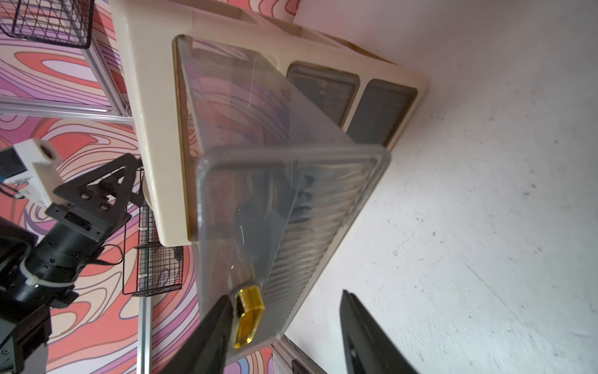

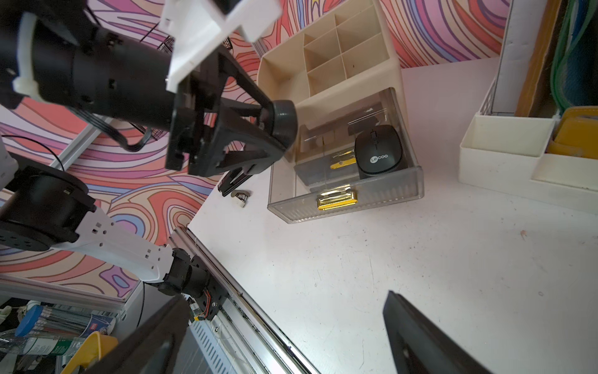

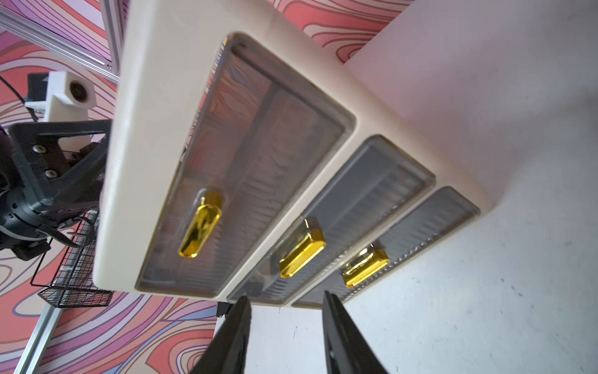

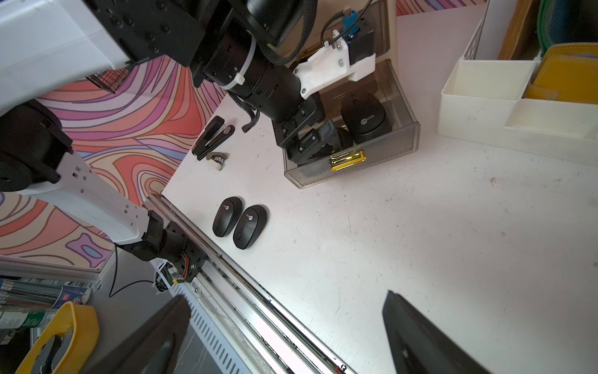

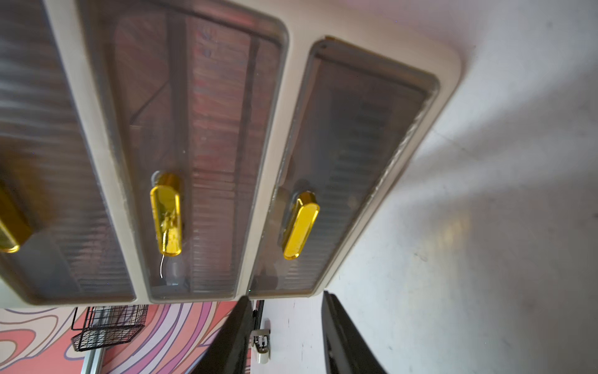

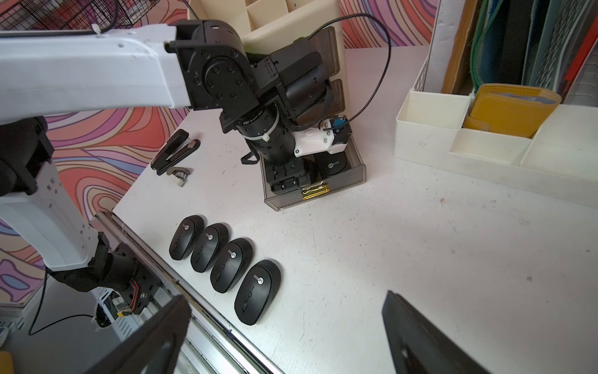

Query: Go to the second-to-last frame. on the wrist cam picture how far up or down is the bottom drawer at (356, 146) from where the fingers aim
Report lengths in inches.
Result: up by 2.1
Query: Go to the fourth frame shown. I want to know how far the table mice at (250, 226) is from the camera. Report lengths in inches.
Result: 17.8
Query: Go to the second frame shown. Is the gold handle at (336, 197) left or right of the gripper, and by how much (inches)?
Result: right by 2.3
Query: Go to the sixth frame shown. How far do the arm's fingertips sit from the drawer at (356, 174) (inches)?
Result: 12.6
